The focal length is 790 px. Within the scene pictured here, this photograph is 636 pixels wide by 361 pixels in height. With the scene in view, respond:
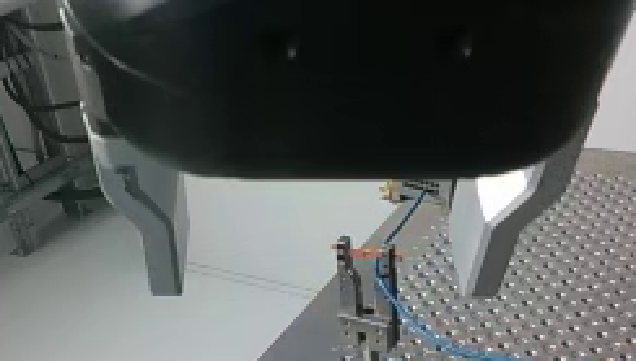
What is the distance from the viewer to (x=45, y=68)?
6.989ft

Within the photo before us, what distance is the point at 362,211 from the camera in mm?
1674

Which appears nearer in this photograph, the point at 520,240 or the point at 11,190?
the point at 520,240

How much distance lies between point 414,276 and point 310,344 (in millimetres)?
125

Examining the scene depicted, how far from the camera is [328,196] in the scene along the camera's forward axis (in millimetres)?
1697

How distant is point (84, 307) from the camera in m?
1.907

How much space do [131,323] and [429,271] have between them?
1.284 m

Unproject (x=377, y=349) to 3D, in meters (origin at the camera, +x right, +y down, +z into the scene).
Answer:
(0.033, 0.094, 0.437)

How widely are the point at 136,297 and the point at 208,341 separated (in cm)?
28.7

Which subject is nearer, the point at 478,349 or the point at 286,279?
the point at 478,349

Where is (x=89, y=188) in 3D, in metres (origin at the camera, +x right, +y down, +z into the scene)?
(-0.675, 0.022, 2.296)

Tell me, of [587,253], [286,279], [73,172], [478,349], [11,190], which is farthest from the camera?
[73,172]

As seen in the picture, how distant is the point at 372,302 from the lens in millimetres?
438

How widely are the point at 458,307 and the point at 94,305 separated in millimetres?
1448

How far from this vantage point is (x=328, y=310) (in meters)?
0.652

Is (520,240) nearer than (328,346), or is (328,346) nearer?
(328,346)

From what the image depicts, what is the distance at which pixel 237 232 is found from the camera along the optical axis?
1875 millimetres

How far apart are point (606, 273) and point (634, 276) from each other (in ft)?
0.070

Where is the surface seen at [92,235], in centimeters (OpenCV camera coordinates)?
(-65.1, 15.6, 223.2)

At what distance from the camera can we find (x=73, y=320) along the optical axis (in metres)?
1.859

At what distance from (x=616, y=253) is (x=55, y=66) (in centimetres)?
178.7

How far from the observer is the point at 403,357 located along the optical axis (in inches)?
23.29

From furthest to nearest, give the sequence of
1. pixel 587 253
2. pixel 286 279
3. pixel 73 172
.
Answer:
pixel 73 172
pixel 286 279
pixel 587 253
